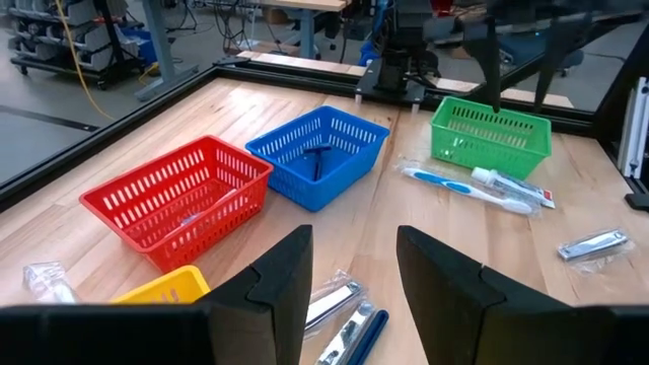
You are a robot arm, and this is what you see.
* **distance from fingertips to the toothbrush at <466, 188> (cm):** 34.3
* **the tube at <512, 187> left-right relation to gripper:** right
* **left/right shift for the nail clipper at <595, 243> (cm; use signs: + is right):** +27.3
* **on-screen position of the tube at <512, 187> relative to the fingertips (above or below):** above
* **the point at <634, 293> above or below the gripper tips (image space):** below
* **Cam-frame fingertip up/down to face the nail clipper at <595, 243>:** down
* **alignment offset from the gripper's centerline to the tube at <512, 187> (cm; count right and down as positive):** [+22.2, +8.7]
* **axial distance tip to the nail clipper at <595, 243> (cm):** 20.7
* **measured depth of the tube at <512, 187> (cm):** 41.0
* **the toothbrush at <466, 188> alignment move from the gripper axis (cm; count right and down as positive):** [+16.3, +8.8]
